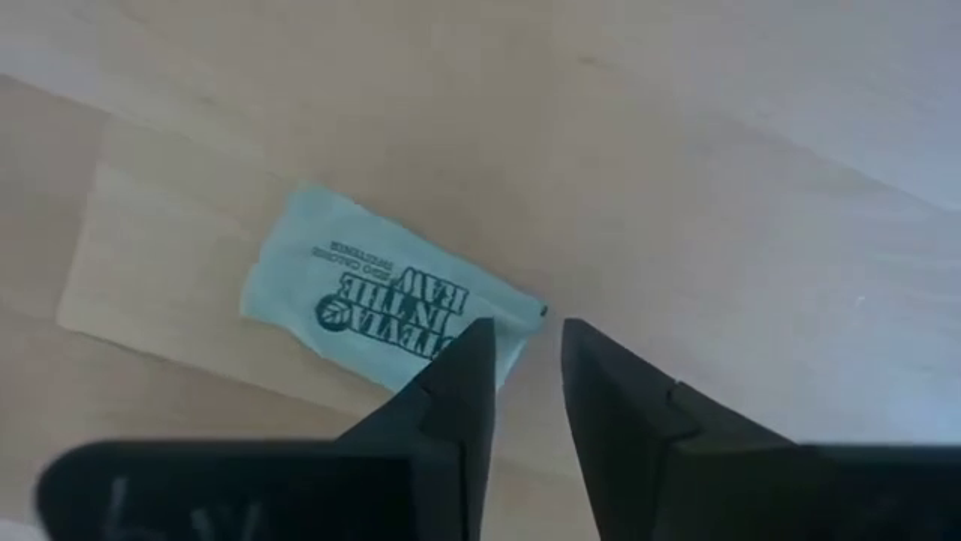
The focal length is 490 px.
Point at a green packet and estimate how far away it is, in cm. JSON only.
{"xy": [355, 284], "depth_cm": 11.2}
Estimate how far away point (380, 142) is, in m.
0.108
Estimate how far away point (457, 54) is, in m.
0.107
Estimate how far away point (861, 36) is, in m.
0.114
